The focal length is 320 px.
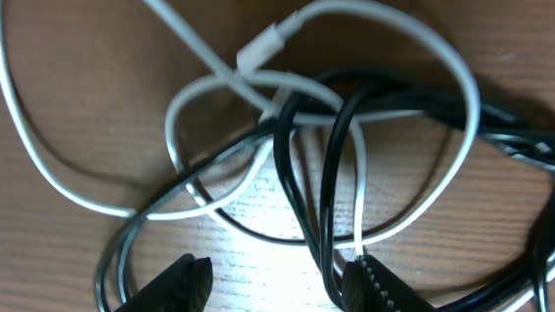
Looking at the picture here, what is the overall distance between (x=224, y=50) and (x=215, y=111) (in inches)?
0.86

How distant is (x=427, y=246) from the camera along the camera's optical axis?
0.430ft

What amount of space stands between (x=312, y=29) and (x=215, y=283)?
0.372 ft

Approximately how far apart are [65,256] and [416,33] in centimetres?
17.1

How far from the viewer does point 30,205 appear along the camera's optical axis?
135 mm

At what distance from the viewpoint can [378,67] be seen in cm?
10.8

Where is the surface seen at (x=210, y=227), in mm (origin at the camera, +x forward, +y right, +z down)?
(133, -28, 30)

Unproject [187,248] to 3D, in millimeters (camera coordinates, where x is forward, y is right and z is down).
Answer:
(138, -39, 41)

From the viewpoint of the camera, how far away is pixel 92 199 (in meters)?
0.13

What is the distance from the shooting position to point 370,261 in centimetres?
8.8

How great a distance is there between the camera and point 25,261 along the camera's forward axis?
145 millimetres

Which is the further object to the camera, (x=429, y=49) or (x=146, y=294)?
(x=429, y=49)

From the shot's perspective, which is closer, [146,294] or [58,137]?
[146,294]

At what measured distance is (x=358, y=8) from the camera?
0.336 feet

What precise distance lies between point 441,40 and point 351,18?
31mm

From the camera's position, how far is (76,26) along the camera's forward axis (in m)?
0.11

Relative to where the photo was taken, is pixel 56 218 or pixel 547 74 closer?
pixel 547 74
